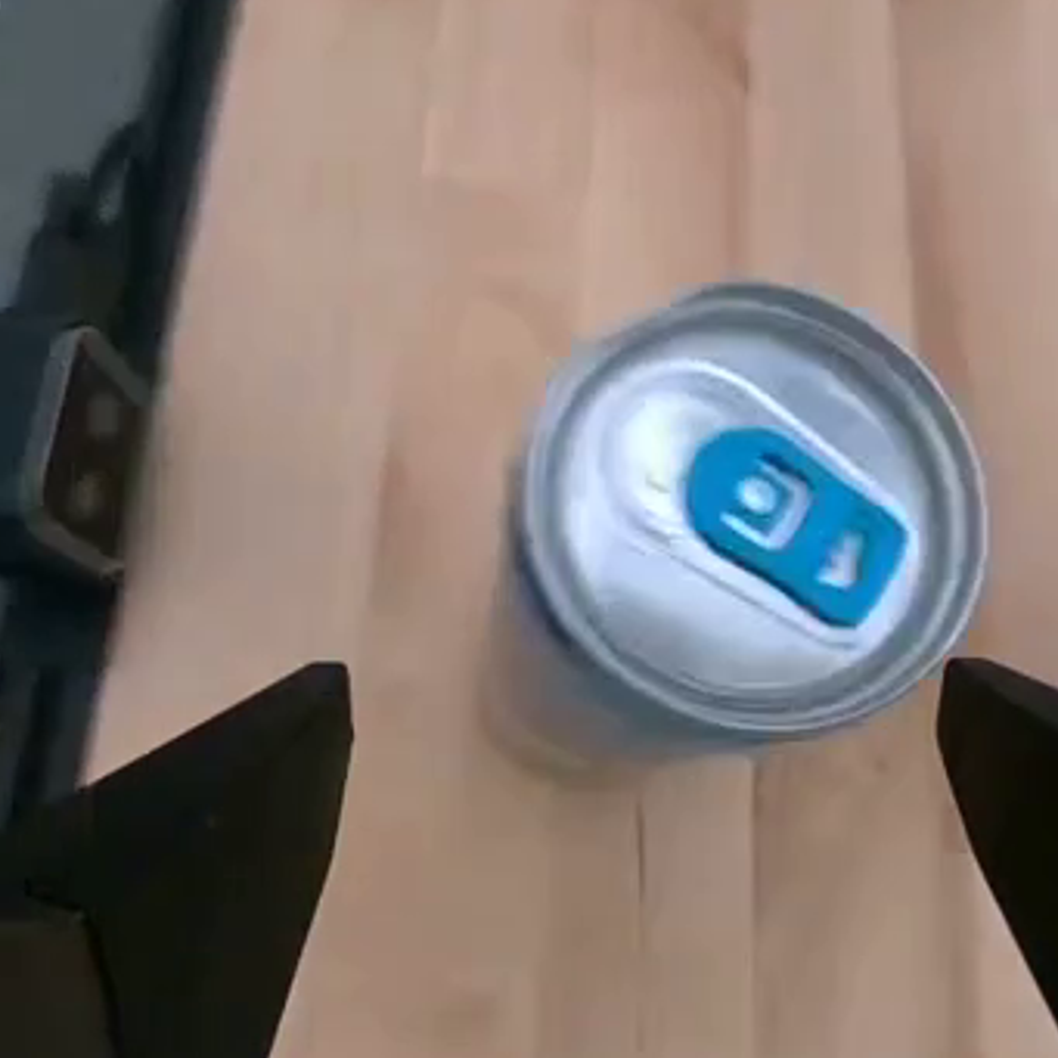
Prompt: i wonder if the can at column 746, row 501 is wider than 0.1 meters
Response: No

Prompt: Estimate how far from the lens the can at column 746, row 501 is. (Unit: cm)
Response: About 10.1 centimeters

